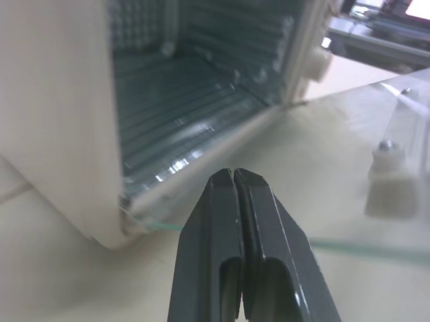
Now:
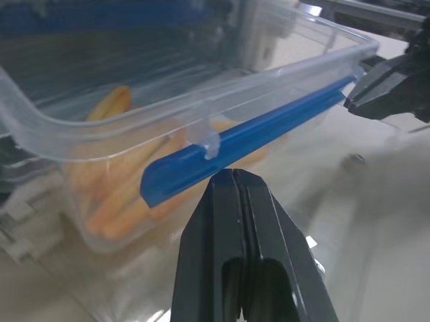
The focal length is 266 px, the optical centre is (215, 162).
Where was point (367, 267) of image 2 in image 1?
[403, 287]
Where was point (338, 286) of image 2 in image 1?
[380, 302]
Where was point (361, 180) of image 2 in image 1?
[390, 211]
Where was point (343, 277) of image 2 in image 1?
[383, 295]
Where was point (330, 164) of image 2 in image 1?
[362, 195]
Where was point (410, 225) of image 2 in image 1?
out of view
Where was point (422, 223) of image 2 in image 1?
out of view
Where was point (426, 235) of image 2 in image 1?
out of view
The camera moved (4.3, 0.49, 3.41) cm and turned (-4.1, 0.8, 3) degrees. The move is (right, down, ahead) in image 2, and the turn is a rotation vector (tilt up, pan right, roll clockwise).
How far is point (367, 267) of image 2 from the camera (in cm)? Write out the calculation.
Same point in image 1: (403, 287)
Lens distortion: small
Without the rotation = (403, 287) rotated by (4.1, -0.8, -3) degrees = (398, 254)
Parallax in x = 398 - 367 = 31 px
Pixels from centre = 398 - 215 = 183 px
Depth = (focal length · move right - pixels from centre · move ahead) / parallax = (266 · 4.3 - 183 · 3.41) / 31 = (1143.8 - 624.03) / 31 = 519.77 / 31 = 16.8 cm
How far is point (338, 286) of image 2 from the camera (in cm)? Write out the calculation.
Same point in image 1: (380, 302)
Lens distortion: small
Without the rotation = (380, 302) rotated by (4.1, -0.8, -3) degrees = (376, 269)
Parallax in x = 376 - 338 = 38 px
Pixels from centre = 376 - 215 = 161 px
Depth = (focal length · move right - pixels from centre · move ahead) / parallax = (266 · 4.3 - 161 · 3.41) / 38 = (1143.8 - 549.01) / 38 = 594.79 / 38 = 15.7 cm
